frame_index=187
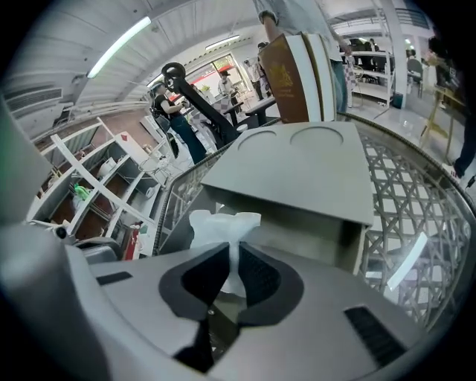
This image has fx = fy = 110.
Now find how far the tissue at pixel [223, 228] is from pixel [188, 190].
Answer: 10.1 inches
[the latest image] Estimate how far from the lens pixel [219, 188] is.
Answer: 6.6 inches
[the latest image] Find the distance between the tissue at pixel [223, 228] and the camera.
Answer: 4.4 inches
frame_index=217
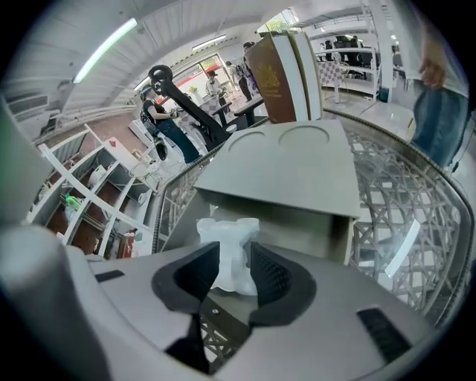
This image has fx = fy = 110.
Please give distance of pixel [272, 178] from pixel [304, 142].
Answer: 3.2 inches
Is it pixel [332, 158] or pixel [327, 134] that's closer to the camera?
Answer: Pixel [332, 158]
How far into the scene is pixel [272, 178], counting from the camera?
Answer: 5.3 inches
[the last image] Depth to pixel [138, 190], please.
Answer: 79.1 inches
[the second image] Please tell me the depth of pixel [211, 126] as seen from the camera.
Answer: 26.1 inches
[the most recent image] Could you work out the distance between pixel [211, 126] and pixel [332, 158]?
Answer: 28.2 inches
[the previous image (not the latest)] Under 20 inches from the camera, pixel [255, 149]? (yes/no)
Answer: Yes
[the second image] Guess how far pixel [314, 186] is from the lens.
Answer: 4.0 inches
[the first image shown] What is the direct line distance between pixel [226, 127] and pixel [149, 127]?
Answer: 179.7 inches
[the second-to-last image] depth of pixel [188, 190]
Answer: 12.9 inches
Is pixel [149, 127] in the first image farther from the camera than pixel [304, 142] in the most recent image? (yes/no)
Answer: Yes
